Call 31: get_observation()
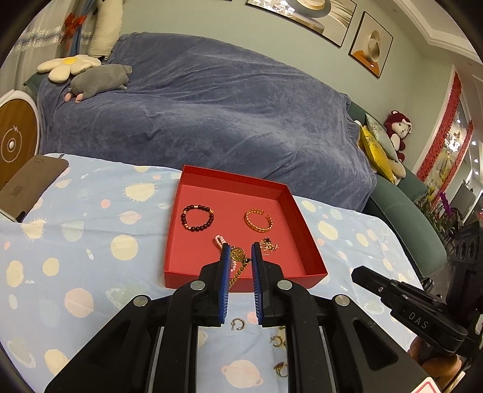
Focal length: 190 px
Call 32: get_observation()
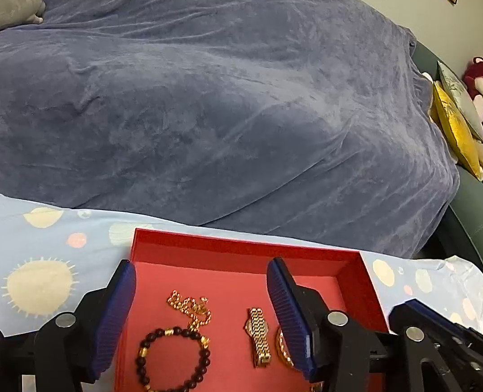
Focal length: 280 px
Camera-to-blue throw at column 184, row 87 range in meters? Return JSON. {"estimate_m": 0.616}
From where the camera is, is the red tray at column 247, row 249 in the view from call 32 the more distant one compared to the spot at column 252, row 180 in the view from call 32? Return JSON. {"estimate": false}
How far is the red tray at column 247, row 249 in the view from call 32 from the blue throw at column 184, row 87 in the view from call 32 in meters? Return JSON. {"estimate_m": 0.494}
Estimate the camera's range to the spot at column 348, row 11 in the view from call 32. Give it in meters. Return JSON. {"estimate_m": 1.044}
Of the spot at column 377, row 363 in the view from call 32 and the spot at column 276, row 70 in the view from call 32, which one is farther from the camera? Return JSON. {"estimate": "spot at column 276, row 70 in the view from call 32"}
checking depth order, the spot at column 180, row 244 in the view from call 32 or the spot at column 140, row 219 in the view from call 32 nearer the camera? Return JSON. {"estimate": "spot at column 180, row 244 in the view from call 32"}
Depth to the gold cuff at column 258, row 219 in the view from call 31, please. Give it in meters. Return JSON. {"estimate_m": 0.382}
